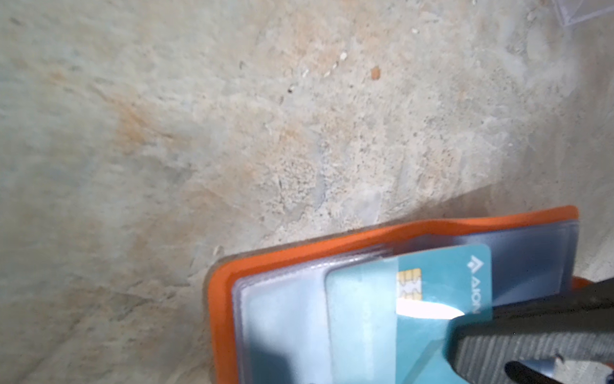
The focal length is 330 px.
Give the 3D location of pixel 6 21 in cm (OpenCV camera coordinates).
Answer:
(-5.5, -2.9, 6.2)

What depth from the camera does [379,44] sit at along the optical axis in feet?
0.332

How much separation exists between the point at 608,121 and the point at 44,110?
0.237 m

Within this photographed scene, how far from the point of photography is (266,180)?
90 mm

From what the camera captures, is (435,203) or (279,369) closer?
(279,369)

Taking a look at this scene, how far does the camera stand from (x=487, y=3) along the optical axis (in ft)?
0.395

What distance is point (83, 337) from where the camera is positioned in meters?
0.073

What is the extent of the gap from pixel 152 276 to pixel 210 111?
4.0 centimetres

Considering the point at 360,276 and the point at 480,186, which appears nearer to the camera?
the point at 360,276

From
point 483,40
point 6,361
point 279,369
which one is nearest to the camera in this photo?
point 6,361

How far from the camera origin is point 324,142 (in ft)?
0.318

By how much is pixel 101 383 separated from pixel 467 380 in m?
0.109

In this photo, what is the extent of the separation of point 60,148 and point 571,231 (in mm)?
163

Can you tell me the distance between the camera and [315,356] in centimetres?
9.7

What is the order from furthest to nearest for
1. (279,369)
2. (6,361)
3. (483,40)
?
(483,40) > (279,369) > (6,361)

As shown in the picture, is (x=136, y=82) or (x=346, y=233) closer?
(x=136, y=82)

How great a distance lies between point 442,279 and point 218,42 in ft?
0.299

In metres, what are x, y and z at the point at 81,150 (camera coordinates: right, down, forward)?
(-0.048, -0.008, 0.069)

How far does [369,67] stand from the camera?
0.331ft

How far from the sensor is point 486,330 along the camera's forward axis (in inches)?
4.06

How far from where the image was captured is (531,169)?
0.149 meters

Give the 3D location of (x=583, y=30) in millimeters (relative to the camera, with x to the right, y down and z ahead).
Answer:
(121, -66, 152)

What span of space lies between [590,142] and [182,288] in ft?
0.661
